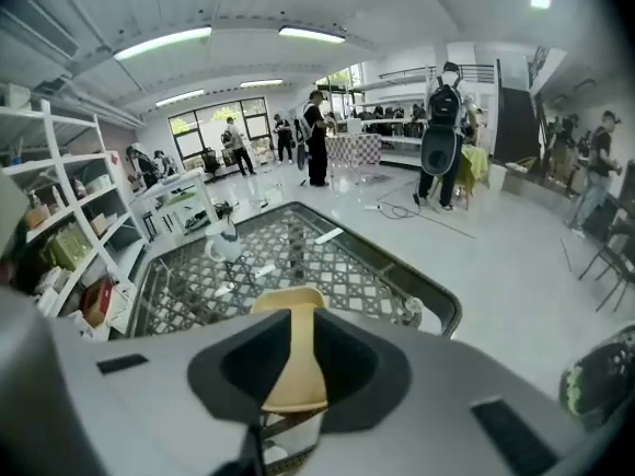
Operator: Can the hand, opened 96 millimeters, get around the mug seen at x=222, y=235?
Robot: Yes.
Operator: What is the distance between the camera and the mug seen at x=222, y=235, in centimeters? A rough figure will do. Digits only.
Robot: 36
